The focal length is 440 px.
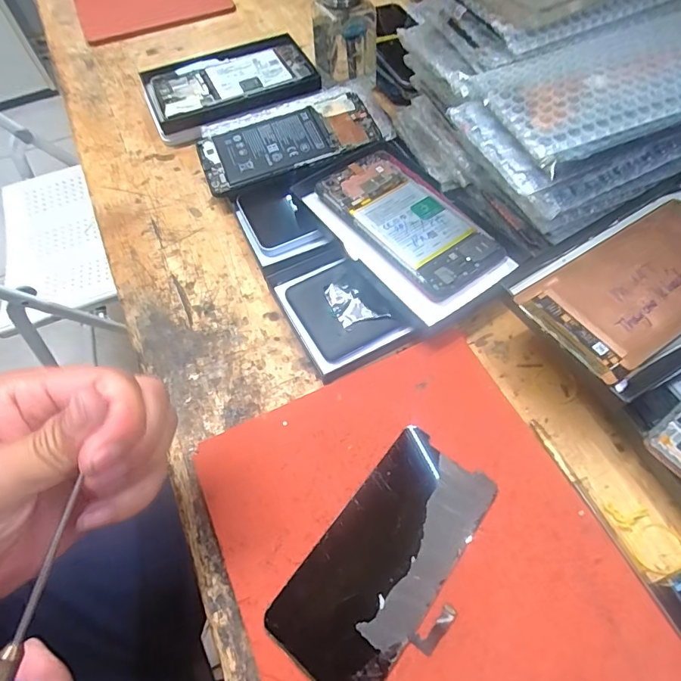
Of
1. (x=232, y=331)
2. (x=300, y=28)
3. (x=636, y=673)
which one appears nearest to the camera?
(x=636, y=673)

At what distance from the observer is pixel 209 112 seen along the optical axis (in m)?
0.447

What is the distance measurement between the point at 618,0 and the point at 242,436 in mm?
377

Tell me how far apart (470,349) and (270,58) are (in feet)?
1.260

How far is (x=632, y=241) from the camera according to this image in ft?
0.925

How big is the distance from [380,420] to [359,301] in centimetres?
9.5

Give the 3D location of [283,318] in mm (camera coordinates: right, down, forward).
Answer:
(-45, -17, 348)

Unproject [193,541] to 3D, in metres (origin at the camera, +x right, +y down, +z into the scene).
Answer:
(-0.088, 0.120, 0.264)

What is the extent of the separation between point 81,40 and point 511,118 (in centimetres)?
60.3

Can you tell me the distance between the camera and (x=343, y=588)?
24.4 cm

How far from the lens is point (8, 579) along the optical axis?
0.618 feet

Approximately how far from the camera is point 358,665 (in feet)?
0.737

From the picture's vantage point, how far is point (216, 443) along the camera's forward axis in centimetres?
28.9

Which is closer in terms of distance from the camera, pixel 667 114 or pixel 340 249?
pixel 667 114

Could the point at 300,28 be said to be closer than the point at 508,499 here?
No

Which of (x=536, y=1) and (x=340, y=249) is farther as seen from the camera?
(x=340, y=249)

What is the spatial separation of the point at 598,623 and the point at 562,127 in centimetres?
27.3

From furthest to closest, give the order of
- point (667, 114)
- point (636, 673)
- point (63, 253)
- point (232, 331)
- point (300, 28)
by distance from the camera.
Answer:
point (63, 253) → point (300, 28) → point (232, 331) → point (667, 114) → point (636, 673)

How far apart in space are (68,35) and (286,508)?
0.699m

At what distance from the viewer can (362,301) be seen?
33.8 centimetres

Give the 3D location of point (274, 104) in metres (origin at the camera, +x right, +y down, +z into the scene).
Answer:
(-0.069, -0.246, 0.461)

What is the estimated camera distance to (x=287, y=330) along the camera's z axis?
0.341 meters

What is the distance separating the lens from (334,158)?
0.394 meters
